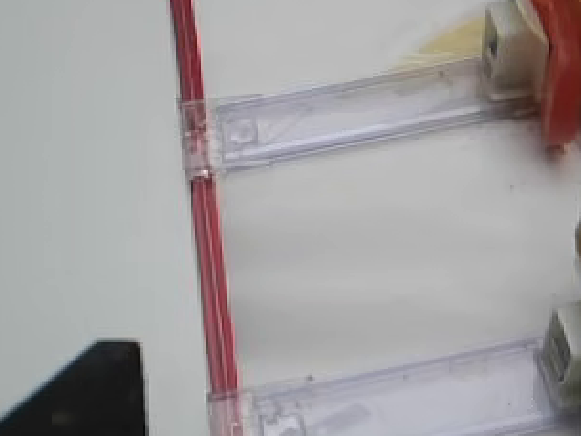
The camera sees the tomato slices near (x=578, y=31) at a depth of 36.1 cm.
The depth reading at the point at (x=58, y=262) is 38.6 cm.
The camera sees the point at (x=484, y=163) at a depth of 38.4 cm.
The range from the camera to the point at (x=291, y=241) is 37.7 cm.
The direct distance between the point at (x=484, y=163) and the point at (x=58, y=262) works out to 17.8 cm.
